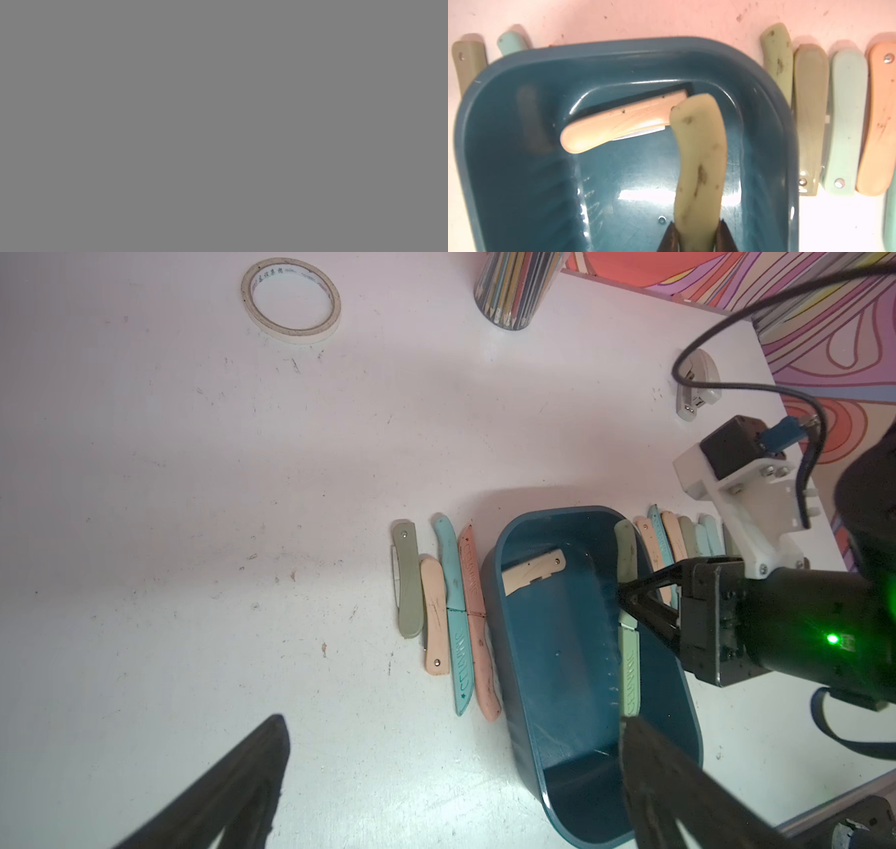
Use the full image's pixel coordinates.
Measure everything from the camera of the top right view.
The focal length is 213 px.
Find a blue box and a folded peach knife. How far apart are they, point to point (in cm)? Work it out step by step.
Blue box: at (504, 120), depth ≈ 12.6 cm
Folded peach knife: at (616, 123), depth ≈ 15.4 cm
Gap in the image plane ≈ 5.6 cm
Depth gap = 15.4 - 12.6 = 2.8 cm
Distance = √(gap in the image plane² + depth gap²) = √(5.6² + 2.8²) = 6.3 cm
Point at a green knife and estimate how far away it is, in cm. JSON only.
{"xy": [700, 159], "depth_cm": 8.1}
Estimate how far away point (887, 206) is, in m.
0.159
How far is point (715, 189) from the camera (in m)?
0.082
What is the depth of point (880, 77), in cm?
14.1
